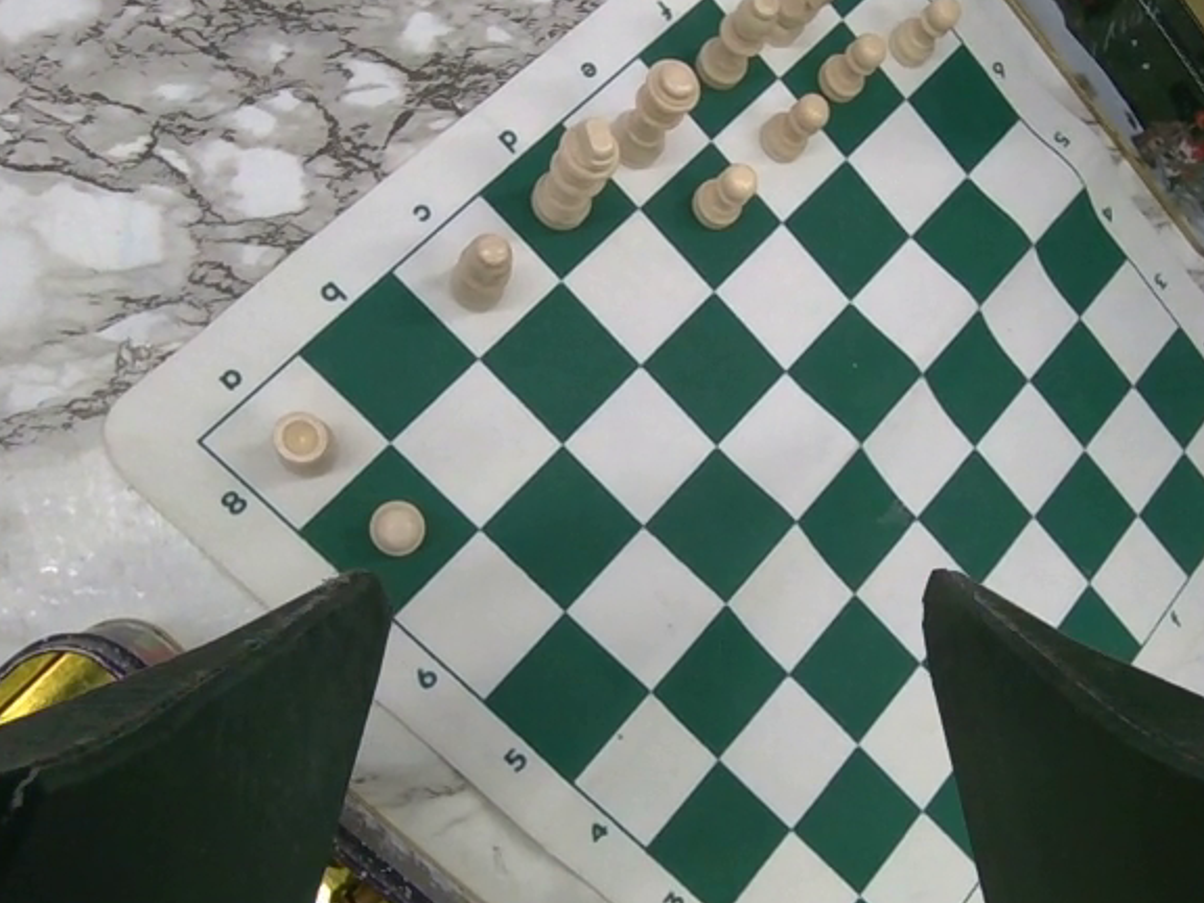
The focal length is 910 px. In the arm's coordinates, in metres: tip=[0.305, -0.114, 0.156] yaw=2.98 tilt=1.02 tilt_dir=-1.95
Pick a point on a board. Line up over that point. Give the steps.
Board: pixel (851, 394)
Where the gripper would land: (521, 585)
Error right in the image ≈ 0.115 m
Error up in the image ≈ 0.067 m
Image right, in the arm's axes = (cos(yaw), sin(yaw)) = (cos(2.98), sin(2.98)) = (-0.987, 0.161)
Image up, in the arm's axes = (-sin(yaw), cos(yaw)) = (-0.161, -0.987)
Move = error right × image right + error up × image up = 0.115 × (-0.987, 0.161) + 0.067 × (-0.161, -0.987) = (-0.124, -0.048) m
New position = tip + move = (0.305, -0.114) + (-0.124, -0.048) = (0.181, -0.162) m
Length of the move = √((-0.124)² + (-0.048)²) = 0.133 m
Lined up already (within 0.02 m)? 0.133 ≥ 0.02, so no
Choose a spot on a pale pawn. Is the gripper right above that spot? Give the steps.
Pale pawn: pixel (734, 47)
Where the gripper would land: (521, 585)
Error right in the image ≈ 0.060 m
Error up in the image ≈ 0.172 m
Image right, in the arm's axes = (cos(yaw), sin(yaw)) = (cos(2.98), sin(2.98)) = (-0.987, 0.161)
Image up, in the arm's axes = (-sin(yaw), cos(yaw)) = (-0.161, -0.987)
Move = error right × image right + error up × image up = 0.060 × (-0.987, 0.161) + 0.172 × (-0.161, -0.987) = (-0.087, -0.160) m
New position = tip + move = (0.305, -0.114) + (-0.087, -0.160) = (0.218, -0.274) m
Length of the move = √((-0.087)² + (-0.160)²) = 0.182 m
Lined up (within 0.02 m)? 0.182 ≥ 0.02, so no
